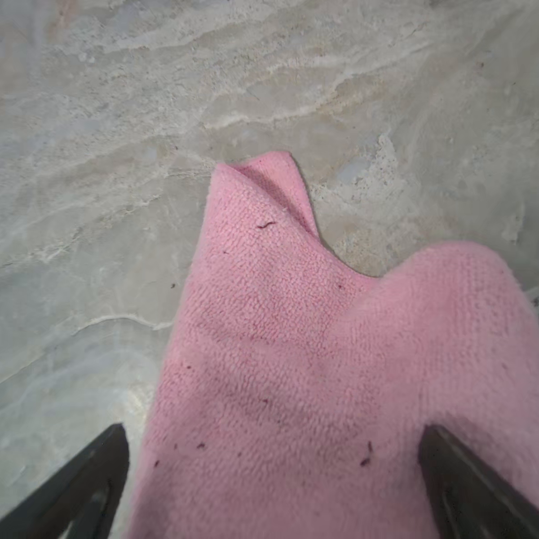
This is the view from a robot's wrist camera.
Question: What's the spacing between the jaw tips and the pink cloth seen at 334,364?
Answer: That's about 0.044 meters.

